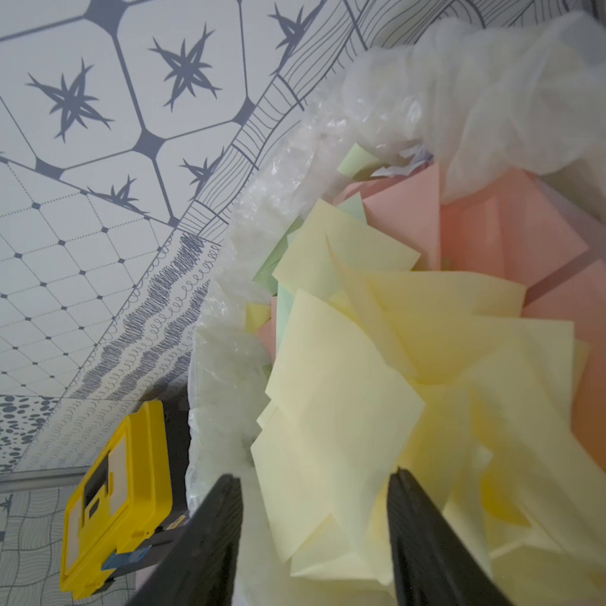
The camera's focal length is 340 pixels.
How far should you strafe to line up with the pale yellow sticky note near (465, 293)?
=> right: 51 millimeters
Along the approach direction, how far must the gripper still advance to reach the pale yellow sticky note near (465, 293)?
=> 41 millimeters
For alignment with the pale yellow sticky note near (465, 293), how much vertical motion in the tool frame does the gripper need?
=> up: 37 millimeters
